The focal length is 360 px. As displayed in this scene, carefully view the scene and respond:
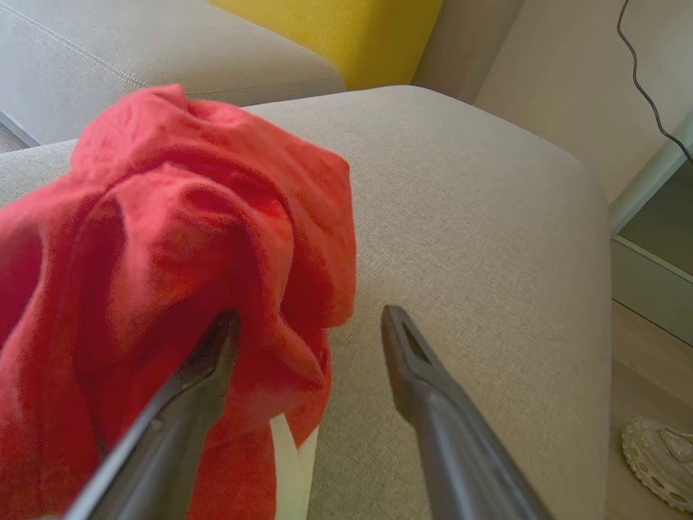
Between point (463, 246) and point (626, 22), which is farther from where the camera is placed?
point (626, 22)

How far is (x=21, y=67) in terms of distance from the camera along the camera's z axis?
0.604m

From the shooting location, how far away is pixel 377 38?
0.770 meters

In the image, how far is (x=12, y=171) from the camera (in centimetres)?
21.3

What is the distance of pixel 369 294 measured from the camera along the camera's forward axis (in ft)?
0.729

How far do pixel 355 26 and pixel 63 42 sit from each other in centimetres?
55.5

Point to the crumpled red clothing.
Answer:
(149, 239)

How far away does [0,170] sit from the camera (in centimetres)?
21.1

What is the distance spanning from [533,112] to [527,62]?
0.521 ft

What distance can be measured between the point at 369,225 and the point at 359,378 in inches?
5.12

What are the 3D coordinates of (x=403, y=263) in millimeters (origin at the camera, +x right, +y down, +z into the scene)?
(39, 2, 253)

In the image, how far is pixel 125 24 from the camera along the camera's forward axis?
1.775 ft

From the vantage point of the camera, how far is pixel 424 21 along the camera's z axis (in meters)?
0.826

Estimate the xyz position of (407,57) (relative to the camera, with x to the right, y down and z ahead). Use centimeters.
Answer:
(14.5, -48.3, 86.5)

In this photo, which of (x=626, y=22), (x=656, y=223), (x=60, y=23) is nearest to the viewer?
(x=60, y=23)

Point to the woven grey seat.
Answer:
[480,216]

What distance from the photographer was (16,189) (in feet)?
0.663

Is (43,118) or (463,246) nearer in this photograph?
(463,246)

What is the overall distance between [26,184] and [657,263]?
58.21 inches
